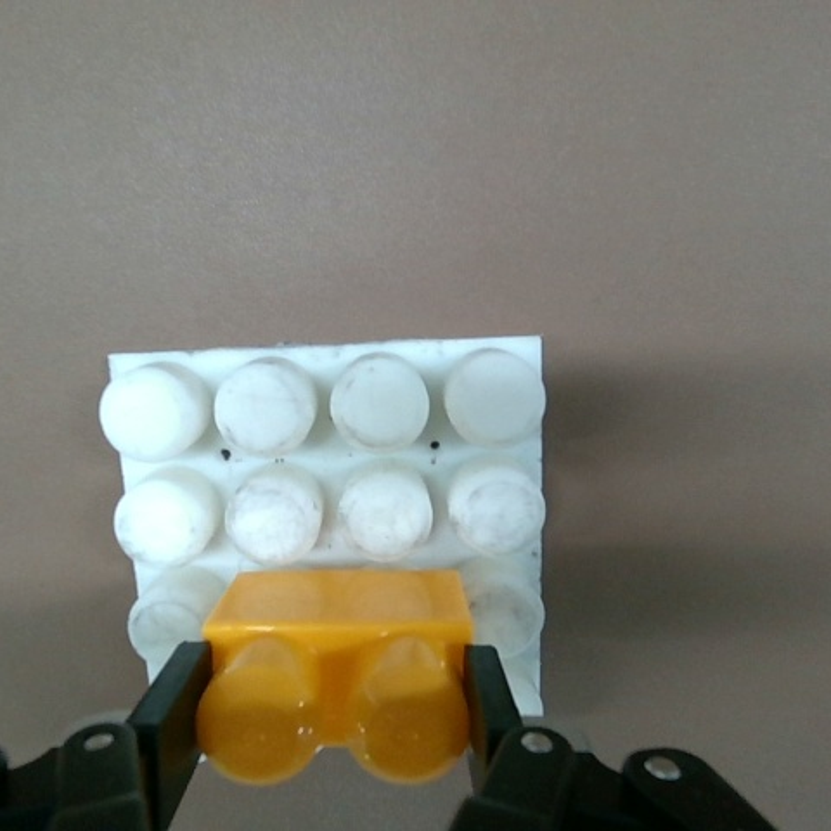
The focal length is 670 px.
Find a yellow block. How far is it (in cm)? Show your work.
Position in the image: (345, 657)
Opposite edges: (213, 676), (461, 676)
Apparent size = 461 - 213 = 248 px
Actual size ~ 5.3 cm
Distance from the camera = focal length * actual size / apparent size = 670 * 5.3 / 248 = 14.3 cm
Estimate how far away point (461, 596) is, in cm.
16.6
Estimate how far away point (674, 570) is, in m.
0.216
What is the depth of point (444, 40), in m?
0.186
